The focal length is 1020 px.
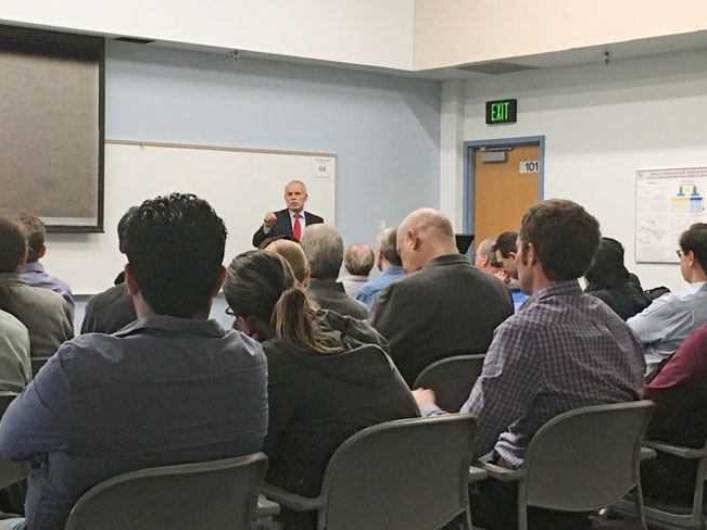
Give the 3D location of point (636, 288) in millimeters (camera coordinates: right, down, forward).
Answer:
(1361, 112, 4902)

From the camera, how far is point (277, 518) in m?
2.42

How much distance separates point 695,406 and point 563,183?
20.0 feet

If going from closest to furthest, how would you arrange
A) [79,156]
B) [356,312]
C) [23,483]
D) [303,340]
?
[303,340]
[23,483]
[356,312]
[79,156]

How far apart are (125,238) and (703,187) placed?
21.5 feet

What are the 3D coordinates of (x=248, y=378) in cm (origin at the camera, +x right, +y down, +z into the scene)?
(-22, 23, 210)

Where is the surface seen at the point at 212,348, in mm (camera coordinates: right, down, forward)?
(-283, 167, 2058)

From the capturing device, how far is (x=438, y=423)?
231 cm

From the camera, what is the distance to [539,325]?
265 cm

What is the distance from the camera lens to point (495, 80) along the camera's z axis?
9.31 meters

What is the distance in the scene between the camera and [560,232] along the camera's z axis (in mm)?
2812

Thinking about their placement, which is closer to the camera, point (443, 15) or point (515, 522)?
point (515, 522)

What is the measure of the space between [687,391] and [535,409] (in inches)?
19.6

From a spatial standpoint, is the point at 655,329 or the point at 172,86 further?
the point at 172,86

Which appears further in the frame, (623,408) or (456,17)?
(456,17)

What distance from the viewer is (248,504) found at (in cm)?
207

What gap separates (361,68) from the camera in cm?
885

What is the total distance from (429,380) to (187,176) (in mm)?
5229

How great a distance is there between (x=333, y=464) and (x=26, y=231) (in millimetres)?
2290

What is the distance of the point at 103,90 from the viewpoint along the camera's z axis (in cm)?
744

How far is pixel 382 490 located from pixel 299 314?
0.44m

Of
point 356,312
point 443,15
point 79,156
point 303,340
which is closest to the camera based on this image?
point 303,340

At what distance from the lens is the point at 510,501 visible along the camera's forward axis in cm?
267
